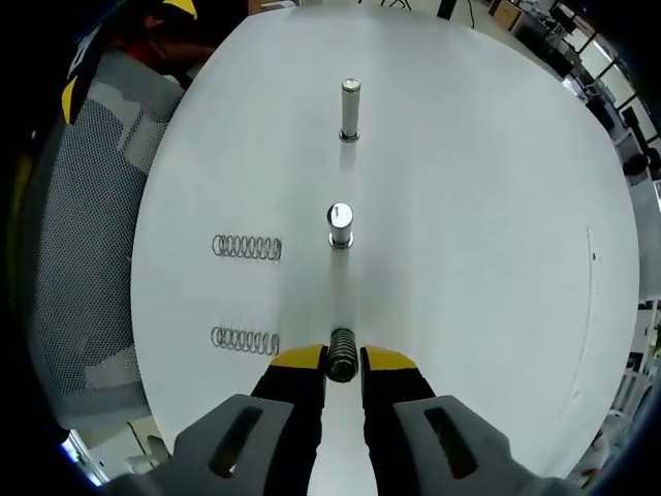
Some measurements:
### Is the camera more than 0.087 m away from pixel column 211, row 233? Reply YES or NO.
YES

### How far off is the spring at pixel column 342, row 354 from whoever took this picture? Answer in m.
0.10 m

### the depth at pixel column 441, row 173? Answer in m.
0.16 m

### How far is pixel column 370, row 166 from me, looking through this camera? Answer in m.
0.16 m

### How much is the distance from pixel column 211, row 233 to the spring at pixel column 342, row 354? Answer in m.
0.13 m

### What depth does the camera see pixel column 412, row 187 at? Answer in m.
0.16 m

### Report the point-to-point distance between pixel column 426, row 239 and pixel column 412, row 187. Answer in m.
0.04 m

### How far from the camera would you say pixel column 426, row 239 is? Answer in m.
0.15 m

